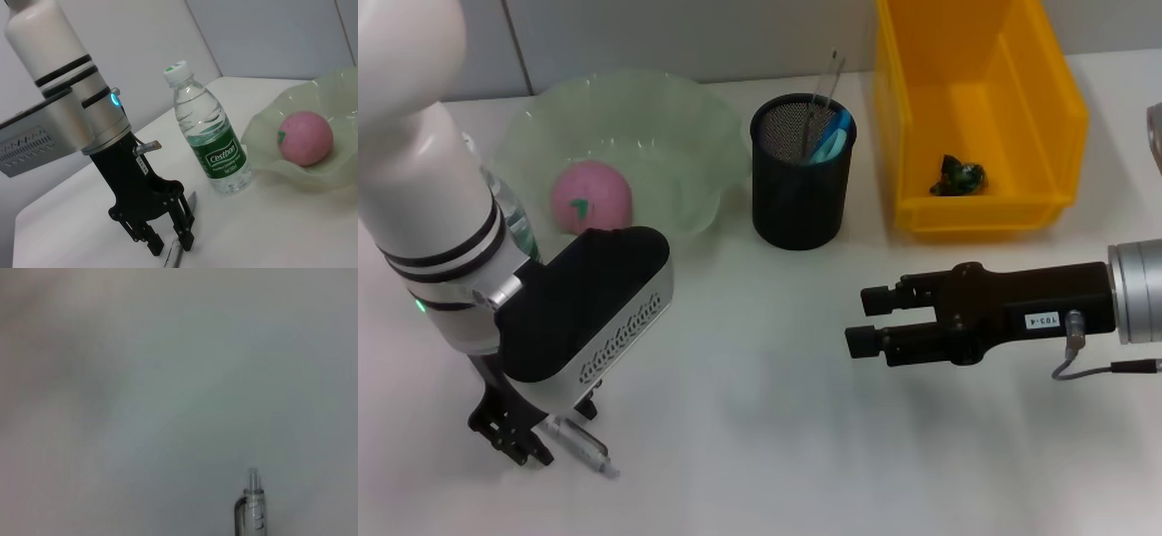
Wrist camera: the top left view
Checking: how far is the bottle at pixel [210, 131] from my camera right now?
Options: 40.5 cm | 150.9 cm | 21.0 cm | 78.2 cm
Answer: 40.5 cm
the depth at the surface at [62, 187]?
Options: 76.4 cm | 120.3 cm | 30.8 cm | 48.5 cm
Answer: 76.4 cm
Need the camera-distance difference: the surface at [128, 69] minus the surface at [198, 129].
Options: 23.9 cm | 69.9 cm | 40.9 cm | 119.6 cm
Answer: 40.9 cm
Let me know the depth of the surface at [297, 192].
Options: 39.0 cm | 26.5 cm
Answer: 39.0 cm
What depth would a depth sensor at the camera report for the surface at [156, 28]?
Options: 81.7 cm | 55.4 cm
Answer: 81.7 cm
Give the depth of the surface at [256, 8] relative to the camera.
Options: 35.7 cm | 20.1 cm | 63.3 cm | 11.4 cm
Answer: 63.3 cm
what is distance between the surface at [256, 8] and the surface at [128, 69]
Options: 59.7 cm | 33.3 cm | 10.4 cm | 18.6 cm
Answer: 33.3 cm
